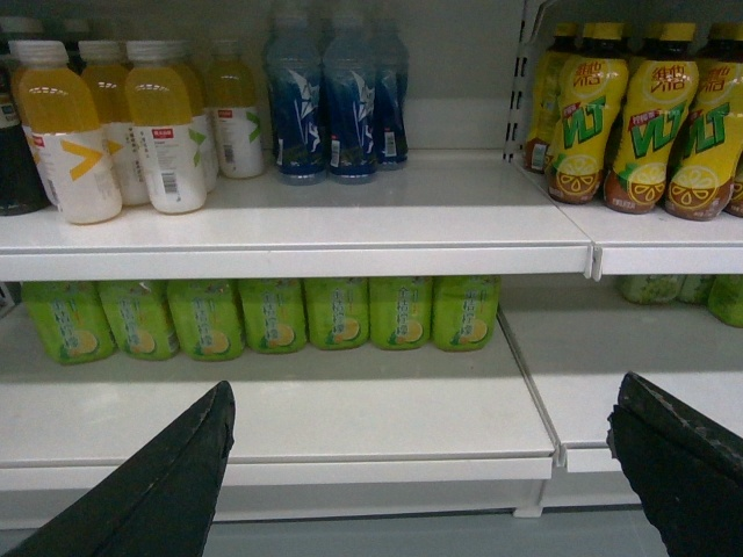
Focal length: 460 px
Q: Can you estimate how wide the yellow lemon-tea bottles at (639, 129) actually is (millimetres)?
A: 65 millimetres
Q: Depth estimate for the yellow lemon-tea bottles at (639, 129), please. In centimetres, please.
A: 53.0 centimetres
